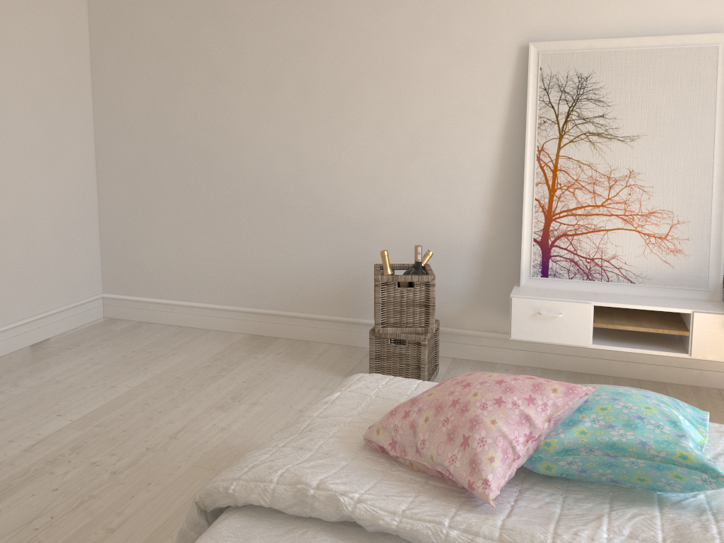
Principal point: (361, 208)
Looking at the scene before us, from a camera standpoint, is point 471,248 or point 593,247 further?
point 471,248

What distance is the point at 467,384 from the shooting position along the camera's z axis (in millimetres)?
1278

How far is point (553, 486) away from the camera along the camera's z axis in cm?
121

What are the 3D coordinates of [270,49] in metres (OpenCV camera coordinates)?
(-0.51, -0.88, 3.46)

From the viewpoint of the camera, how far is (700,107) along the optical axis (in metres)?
2.74

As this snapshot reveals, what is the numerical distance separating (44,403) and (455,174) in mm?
2186

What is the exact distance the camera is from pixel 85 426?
2524 mm

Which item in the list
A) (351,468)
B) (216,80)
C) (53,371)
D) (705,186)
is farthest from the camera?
(216,80)

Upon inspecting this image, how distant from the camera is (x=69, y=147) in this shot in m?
3.74

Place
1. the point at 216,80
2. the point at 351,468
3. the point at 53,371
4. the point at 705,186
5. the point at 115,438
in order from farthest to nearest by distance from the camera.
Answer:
the point at 216,80, the point at 53,371, the point at 705,186, the point at 115,438, the point at 351,468

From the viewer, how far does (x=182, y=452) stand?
7.61ft

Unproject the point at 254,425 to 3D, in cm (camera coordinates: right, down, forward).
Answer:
(-44, 88, 254)

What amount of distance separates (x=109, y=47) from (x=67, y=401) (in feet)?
6.99

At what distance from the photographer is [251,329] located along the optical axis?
3684mm

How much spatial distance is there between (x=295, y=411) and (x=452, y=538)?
1746 mm

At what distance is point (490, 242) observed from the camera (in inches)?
125

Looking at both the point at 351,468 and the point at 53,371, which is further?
the point at 53,371

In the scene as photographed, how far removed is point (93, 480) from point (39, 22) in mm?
2559

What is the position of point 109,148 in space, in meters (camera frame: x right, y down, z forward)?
(-1.57, -0.38, 3.89)

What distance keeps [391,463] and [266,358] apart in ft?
6.98

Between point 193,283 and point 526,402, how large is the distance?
2.92 meters

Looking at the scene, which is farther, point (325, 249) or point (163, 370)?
point (325, 249)

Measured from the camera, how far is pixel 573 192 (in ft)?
9.57
